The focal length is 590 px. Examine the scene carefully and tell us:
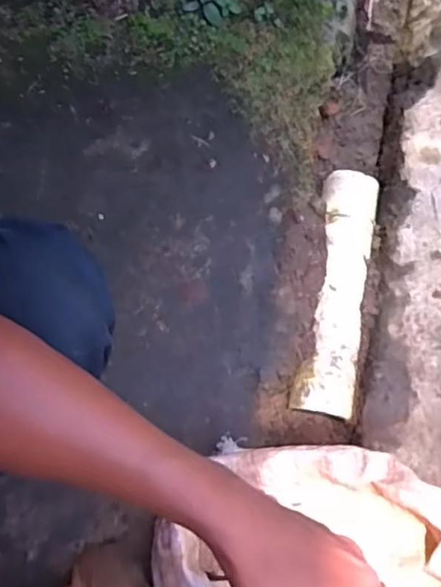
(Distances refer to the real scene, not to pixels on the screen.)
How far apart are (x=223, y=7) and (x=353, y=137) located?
32.2cm

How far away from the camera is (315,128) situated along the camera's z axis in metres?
1.04

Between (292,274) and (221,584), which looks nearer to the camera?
(221,584)

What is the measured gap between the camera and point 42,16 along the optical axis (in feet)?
3.06

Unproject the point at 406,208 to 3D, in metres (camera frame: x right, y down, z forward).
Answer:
(0.282, -0.134, 0.955)

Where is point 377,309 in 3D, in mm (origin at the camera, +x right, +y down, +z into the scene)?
(225, 20, 911)

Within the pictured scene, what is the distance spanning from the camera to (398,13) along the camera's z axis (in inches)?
45.10

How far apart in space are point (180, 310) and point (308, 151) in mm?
378

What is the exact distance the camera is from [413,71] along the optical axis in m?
1.07

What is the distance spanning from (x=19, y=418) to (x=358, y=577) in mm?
227

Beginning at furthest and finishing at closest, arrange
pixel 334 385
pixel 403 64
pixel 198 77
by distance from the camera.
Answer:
pixel 403 64
pixel 198 77
pixel 334 385

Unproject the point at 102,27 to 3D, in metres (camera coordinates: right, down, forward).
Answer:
(-0.197, -0.448, 0.948)

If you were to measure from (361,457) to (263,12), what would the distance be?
73.2 cm

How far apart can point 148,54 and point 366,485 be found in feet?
2.35

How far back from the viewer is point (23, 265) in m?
0.43

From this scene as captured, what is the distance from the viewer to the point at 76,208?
87.1cm

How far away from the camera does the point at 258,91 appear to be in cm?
97.0

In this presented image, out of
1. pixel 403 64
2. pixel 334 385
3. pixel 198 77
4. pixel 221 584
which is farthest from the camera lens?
pixel 403 64

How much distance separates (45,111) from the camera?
0.90m

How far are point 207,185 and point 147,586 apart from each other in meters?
0.56

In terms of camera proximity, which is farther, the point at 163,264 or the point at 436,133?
the point at 436,133

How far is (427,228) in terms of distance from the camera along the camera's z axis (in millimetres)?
946

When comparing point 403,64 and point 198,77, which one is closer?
point 198,77
